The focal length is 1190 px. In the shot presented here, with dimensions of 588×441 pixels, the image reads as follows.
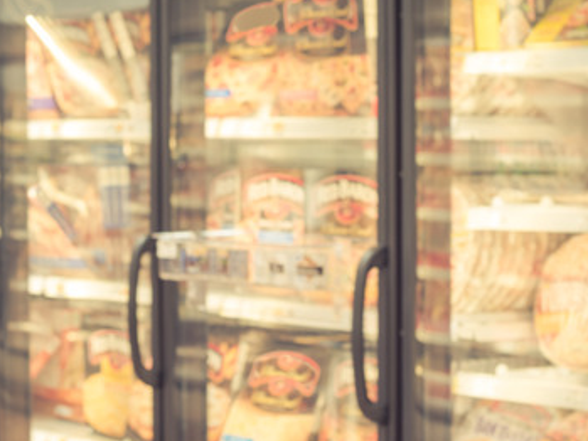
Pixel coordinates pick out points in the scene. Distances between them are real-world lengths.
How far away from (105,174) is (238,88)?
1.68 ft

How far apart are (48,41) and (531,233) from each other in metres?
1.43

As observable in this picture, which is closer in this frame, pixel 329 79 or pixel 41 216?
pixel 329 79

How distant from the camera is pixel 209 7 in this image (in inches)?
113

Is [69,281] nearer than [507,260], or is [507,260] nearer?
[507,260]

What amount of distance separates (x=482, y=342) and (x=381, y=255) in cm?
29

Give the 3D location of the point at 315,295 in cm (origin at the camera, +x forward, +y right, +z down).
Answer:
(281, 5, 18)

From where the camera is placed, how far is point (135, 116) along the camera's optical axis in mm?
2925

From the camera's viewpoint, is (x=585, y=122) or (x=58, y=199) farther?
(x=58, y=199)

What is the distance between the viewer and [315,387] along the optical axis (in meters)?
2.83

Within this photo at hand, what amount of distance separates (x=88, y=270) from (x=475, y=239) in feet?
3.71

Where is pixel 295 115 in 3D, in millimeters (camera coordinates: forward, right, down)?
(2802, 3, -246)

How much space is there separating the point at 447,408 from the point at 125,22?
1.36 metres

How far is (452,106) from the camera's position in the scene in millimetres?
2496

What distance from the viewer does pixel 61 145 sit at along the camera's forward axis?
3393mm

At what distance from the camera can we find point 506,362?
2585 millimetres

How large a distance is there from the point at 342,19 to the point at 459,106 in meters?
0.38

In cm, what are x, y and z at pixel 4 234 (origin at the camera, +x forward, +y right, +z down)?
(324, -80, 4)

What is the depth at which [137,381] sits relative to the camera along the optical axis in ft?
10.3

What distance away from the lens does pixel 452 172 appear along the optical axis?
2520mm

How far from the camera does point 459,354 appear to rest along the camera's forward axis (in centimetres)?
252
